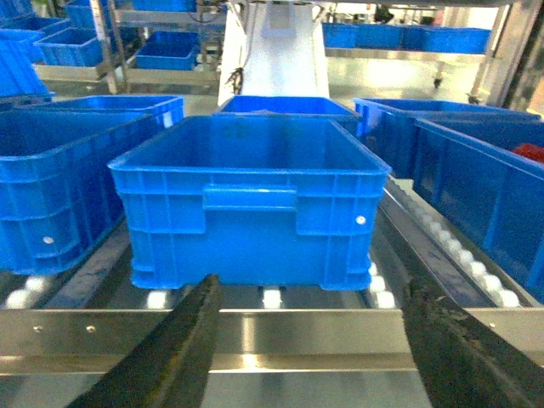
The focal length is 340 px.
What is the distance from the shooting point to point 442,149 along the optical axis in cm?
67.8

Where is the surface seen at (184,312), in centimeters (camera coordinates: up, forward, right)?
(-2.4, 8.0, -2.2)

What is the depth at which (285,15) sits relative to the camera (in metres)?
1.348

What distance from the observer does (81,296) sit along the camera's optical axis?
15.42 inches

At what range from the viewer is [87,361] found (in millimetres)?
401

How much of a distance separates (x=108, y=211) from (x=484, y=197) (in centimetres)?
62.1

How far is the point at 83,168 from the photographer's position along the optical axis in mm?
491

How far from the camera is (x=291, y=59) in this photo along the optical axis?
1.376 metres

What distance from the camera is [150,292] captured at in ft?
1.437

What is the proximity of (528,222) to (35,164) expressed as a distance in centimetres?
63.3

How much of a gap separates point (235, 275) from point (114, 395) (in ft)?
1.249

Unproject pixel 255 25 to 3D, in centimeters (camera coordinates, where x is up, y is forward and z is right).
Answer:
(74.9, 135.2, -8.5)

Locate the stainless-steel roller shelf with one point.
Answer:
(280,326)

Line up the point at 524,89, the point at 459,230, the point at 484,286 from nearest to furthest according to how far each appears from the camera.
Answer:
the point at 484,286
the point at 459,230
the point at 524,89

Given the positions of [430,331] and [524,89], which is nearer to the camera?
[430,331]

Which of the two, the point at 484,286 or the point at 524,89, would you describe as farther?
the point at 524,89

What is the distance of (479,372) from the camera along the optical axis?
0.225 ft

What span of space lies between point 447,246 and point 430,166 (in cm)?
22.0
